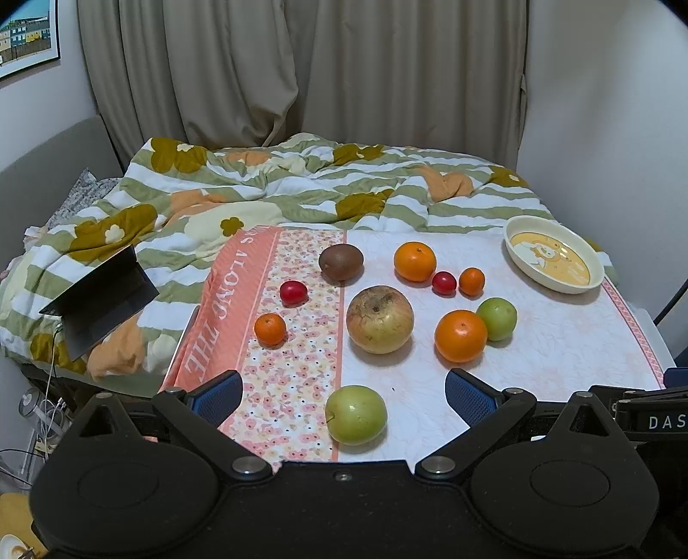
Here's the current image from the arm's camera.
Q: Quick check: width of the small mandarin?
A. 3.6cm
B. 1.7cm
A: A. 3.6cm
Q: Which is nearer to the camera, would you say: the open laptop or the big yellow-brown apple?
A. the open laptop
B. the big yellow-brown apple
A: B. the big yellow-brown apple
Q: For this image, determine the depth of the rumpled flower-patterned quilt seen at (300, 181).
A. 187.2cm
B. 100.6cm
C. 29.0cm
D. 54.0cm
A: B. 100.6cm
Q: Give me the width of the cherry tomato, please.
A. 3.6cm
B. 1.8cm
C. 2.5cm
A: A. 3.6cm
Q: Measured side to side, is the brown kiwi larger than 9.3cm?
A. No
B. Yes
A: A. No
